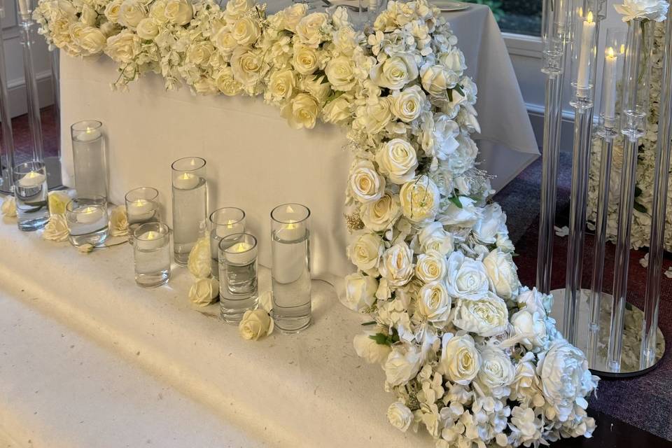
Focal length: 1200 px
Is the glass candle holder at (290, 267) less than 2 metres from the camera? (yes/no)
No.

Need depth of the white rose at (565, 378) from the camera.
It's roughly 2.37 metres from the lens.

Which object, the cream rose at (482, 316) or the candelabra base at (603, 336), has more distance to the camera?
The candelabra base.

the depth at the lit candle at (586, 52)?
Looks like 2.63 metres.

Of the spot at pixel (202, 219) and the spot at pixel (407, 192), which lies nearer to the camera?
Pretty sure it's the spot at pixel (407, 192).

